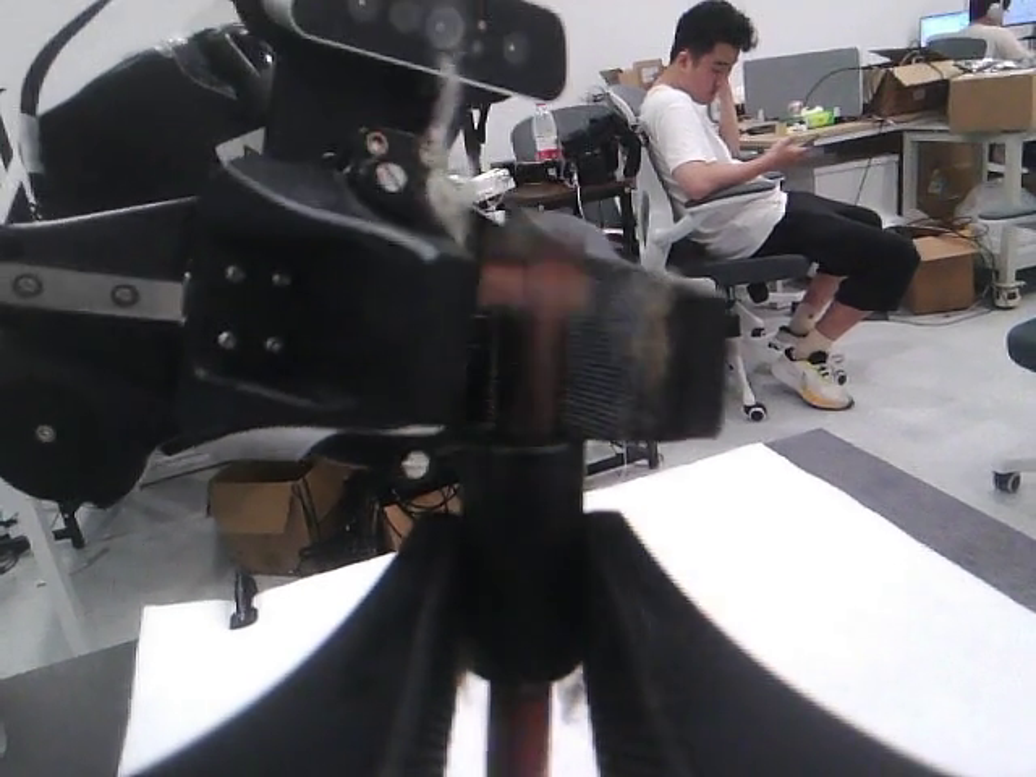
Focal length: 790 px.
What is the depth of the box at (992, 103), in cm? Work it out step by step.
Physical span ~ 21.1 cm
Edges: (991, 73), (993, 130)
Span in pixels = sqrt((993 - 991)**2 + (130 - 73)**2) = 57 px
Depth = focal length * physical span / span in pixels = 790 * 21.1 / 57 = 292.4 cm
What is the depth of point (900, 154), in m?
3.498
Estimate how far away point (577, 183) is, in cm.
211.2
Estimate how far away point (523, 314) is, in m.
0.110
